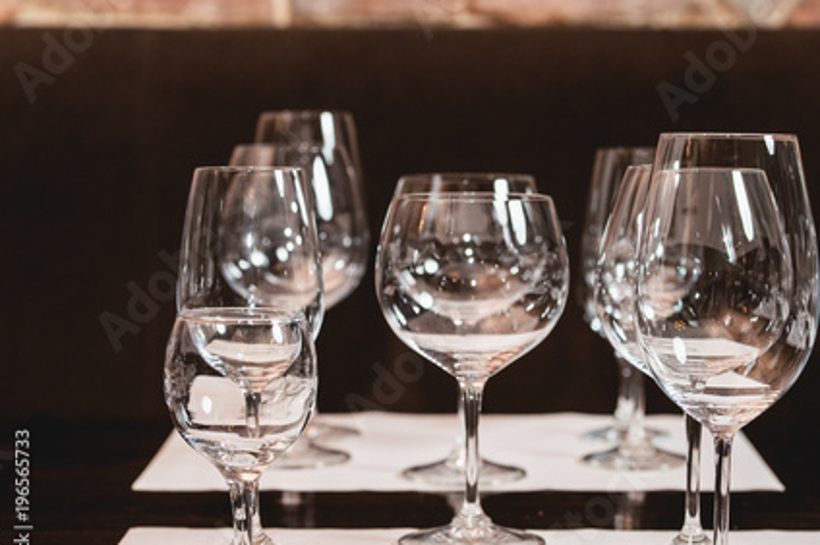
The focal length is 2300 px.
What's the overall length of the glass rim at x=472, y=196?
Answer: 8.1 cm.
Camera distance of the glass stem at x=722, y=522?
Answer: 105.7 cm.
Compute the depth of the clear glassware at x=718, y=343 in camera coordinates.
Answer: 102.6 cm.
